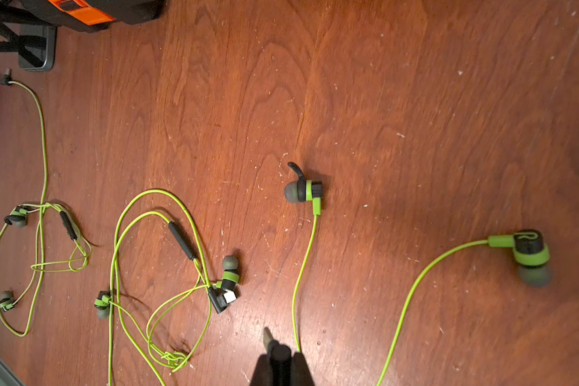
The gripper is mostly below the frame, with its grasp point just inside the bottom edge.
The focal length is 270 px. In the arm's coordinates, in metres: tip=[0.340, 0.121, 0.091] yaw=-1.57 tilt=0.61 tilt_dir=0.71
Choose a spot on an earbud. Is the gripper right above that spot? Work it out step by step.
Earbud: pixel (526, 243)
Spot straight below the gripper: (337, 303)
Gap right in the picture: about 0.088 m
Gap up in the picture: about 0.041 m
Picture right, in the arm's axes = (cos(yaw), sin(yaw)) = (cos(-1.57), sin(-1.57)) = (0.001, -1.000)
Picture up, in the arm's axes = (-sin(yaw), cos(yaw)) = (1.000, 0.001)
Move = gap right * picture right + gap up * picture up = 0.088 * (0.001, -1.000) + 0.041 * (1.000, 0.001) = (0.041, -0.088) m
Target = tip + move = (0.340, 0.121) + (0.041, -0.088) = (0.381, 0.033) m
Length of the move = sqrt(0.041^2 + (-0.088)^2) = 0.097 m
Lined up (within 0.02 m)? 0.097 >= 0.02, so no
